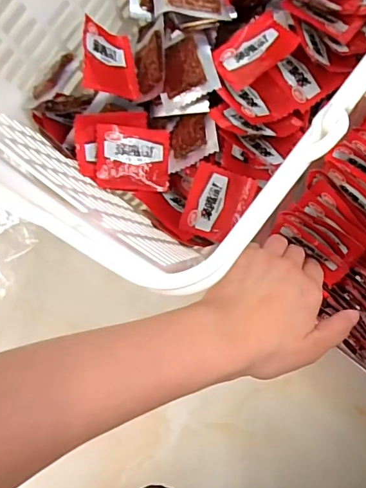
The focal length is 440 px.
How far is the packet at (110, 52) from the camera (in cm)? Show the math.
Opposite edges: (85, 15), (138, 99)
Physical size ≈ 9.2 cm
Size in the image = sqrt((138 - 85)^2 + (99 - 15)^2) = 99 px
Depth = focal length * physical size / size in the image = 440 * 9.2 / 99 = 40.9 cm
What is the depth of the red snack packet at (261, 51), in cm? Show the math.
Opposite edges: (218, 75), (291, 20)
Physical size ≈ 8.4 cm
Size in the image = sqrt((291 - 218)^2 + (75 - 20)^2) = 91 px
Depth = focal length * physical size / size in the image = 440 * 8.4 / 91 = 40.6 cm
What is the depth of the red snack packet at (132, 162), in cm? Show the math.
Opposite edges: (96, 157), (168, 157)
Physical size ≈ 7.0 cm
Size in the image = 168 - 96 = 72 px
Depth = focal length * physical size / size in the image = 440 * 7.0 / 72 = 42.8 cm
